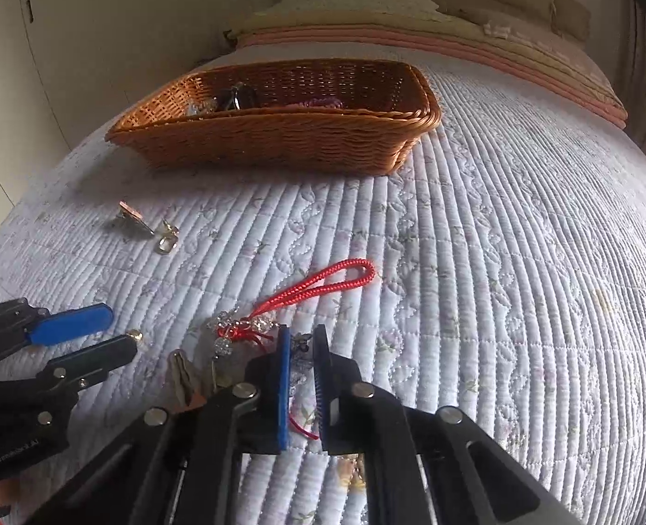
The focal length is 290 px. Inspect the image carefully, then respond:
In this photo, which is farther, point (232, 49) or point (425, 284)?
point (232, 49)

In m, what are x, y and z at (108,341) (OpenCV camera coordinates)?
(-0.108, 0.040, 0.112)

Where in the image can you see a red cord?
(318, 285)

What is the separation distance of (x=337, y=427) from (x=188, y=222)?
175mm

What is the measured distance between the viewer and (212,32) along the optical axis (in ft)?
4.532

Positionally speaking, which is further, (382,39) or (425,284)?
(382,39)

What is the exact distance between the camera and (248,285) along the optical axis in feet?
0.514

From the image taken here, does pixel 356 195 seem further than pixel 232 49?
No

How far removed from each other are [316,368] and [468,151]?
0.270 meters

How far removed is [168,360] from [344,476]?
0.103 meters

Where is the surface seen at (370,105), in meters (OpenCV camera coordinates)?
(0.057, -0.179, 0.291)

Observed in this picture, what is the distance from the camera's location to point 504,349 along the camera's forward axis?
4.93 inches

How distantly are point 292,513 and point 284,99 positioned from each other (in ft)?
1.216

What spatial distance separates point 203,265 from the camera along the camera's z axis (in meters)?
0.166

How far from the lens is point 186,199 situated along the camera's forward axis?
0.687 ft

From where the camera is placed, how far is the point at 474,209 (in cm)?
19.5

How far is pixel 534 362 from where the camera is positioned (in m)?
0.118

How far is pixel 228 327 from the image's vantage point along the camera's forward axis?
0.139m
